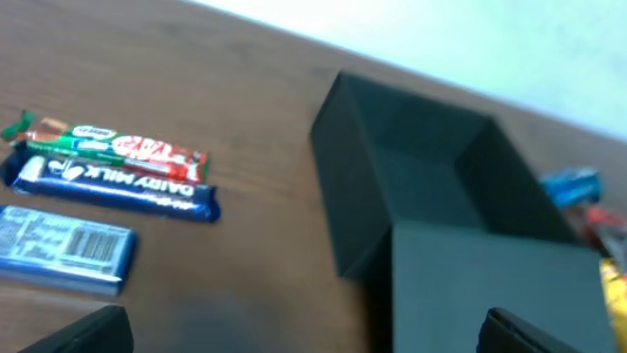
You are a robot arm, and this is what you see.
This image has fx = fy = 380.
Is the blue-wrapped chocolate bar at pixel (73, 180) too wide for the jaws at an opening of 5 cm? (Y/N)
N
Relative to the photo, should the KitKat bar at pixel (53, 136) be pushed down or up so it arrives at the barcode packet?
down
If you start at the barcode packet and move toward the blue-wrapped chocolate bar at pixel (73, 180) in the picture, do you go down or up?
up
